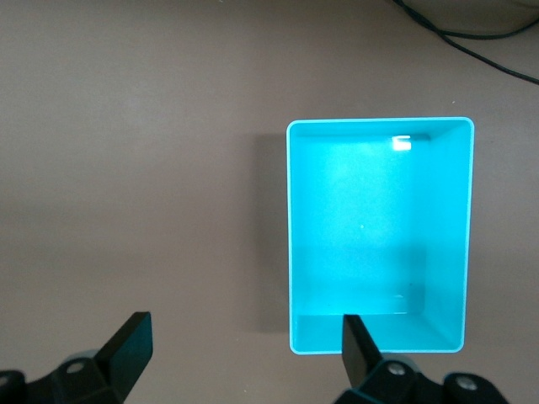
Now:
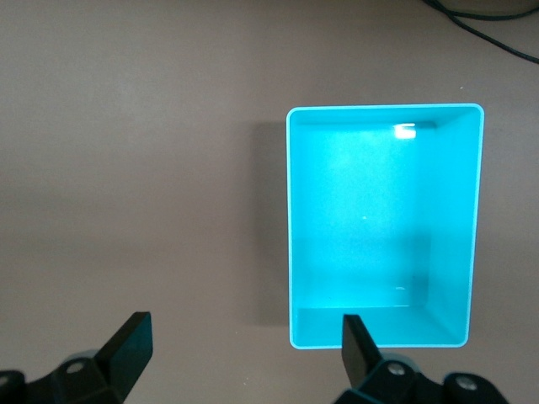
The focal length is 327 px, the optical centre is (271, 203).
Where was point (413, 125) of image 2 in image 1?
[408, 138]
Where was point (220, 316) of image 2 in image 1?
[221, 324]
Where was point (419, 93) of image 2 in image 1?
[414, 107]
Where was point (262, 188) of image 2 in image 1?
[263, 197]
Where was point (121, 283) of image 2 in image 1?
[125, 290]
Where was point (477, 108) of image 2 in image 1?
[467, 122]
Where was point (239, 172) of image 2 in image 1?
[241, 183]
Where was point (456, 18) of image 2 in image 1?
[447, 37]
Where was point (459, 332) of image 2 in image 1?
[455, 338]
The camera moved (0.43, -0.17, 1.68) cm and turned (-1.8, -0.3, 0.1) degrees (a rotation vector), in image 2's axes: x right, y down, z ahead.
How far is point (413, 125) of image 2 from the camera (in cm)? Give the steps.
Match in image 1: (408, 138)
Lens distortion: small
Without the rotation = (408, 138) rotated by (1.8, 0.3, -0.1) degrees = (411, 127)
Disparity in x = 411 − 413 = -2 px, too small to triangulate
Estimated depth ≈ 49.3 cm
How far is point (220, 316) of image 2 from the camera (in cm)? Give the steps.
Match in image 1: (221, 324)
Lens distortion: small
Without the rotation = (221, 324) rotated by (1.8, 0.3, -0.1) degrees = (223, 312)
Disparity in y = 312 − 316 = -4 px, too small to triangulate
Estimated depth ≈ 54.8 cm
